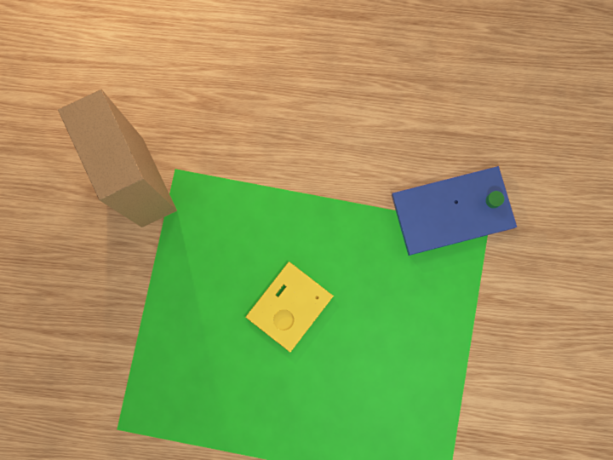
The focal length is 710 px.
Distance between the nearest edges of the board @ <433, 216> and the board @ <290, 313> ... 13 cm
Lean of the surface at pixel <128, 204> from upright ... 0°
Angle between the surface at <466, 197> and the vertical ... 90°
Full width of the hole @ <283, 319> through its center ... 3 cm
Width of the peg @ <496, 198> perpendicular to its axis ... 2 cm
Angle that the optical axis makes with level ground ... 82°
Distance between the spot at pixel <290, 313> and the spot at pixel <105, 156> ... 37 cm
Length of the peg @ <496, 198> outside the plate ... 2 cm
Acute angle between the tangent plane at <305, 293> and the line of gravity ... 90°
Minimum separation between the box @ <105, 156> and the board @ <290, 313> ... 18 cm
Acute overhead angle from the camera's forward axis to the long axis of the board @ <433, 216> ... 76°
